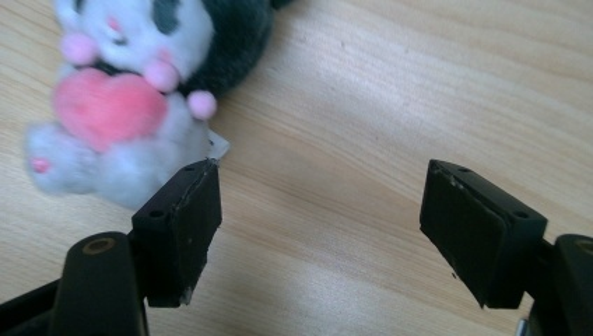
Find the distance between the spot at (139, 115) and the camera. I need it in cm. 8.9 centimeters
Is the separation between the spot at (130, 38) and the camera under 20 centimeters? yes
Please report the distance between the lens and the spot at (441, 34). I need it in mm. 153 millimeters
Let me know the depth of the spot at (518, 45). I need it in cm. 15.9 centimeters
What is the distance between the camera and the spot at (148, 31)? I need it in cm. 9.0 centimeters
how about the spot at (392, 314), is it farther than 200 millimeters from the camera no
